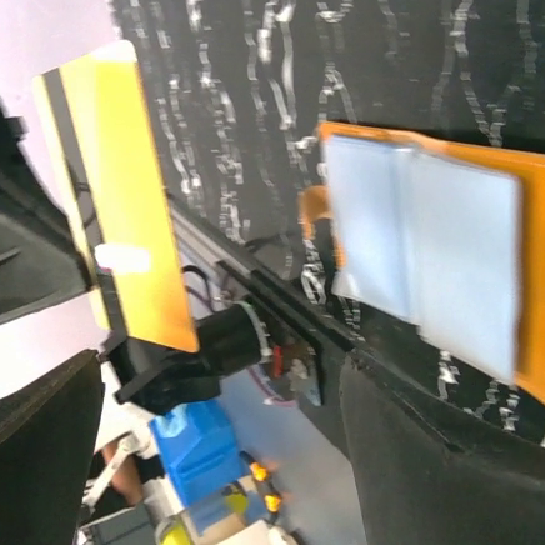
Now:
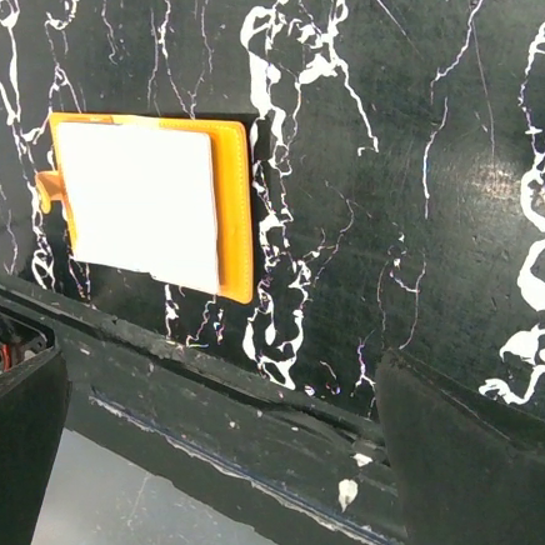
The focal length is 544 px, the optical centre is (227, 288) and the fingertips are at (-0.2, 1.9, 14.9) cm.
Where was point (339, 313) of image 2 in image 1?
out of view
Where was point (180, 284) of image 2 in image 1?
[456, 354]
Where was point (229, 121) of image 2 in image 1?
out of view
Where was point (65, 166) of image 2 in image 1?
[332, 185]
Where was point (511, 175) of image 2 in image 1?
out of view
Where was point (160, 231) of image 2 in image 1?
[436, 287]
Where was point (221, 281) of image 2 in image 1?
[519, 370]
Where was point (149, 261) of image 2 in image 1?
[421, 317]
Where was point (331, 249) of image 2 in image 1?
out of view
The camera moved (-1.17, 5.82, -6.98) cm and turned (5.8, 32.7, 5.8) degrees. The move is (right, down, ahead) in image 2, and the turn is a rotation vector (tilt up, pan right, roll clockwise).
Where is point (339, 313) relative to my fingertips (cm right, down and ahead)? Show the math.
Same point in image 1: out of view, so can't triangulate
Depth ≈ 30.2 cm
Right of the camera = (x − centre x) × depth / focal length = (339 − 227) × 30.2 / 544 = 6.2 cm
Down from the camera = (y − centre y) × depth / focal length = (313 − 288) × 30.2 / 544 = 1.4 cm
From the fingertips = (right, down, depth) − fingertips = (6.2, 1.4, 30.2) − (-0.2, 1.9, 14.9) = (6.4, -0.5, 15.3) cm
Between the fingers? no
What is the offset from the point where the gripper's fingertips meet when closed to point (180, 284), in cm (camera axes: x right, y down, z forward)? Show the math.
Same point in image 1: (456, 354)
Lens distortion: small
With the camera's turn undone = (456, 354) rotated by (-5.8, -32.7, -5.8) degrees = (142, 399)
Parallax in y = 399 − 284 = 115 px
Pixels from centre = 399 − 288 = 111 px
Depth = (focal length × move down − pixels from centre × move ahead) / parallax = (544 × 5.82 − 111 × (-6.98)) / 115 = (3166.08 − (-774.78)) / 115 = 3940.86 / 115 = 34.3 cm
Right of the camera = (x − centre x) × depth / focal length = (180 − 227) × 34.3 / 544 = -3.0 cm
Down from the camera = (y − centre y) × depth / focal length = (284 − 288) × 34.3 / 544 = -0.3 cm
From the fingertips = (right, down, depth) − fingertips = (-3.0, -0.3, 34.3) − (-0.2, 1.9, 14.9) = (-2.8, -2.2, 19.4) cm
Between the fingers? no
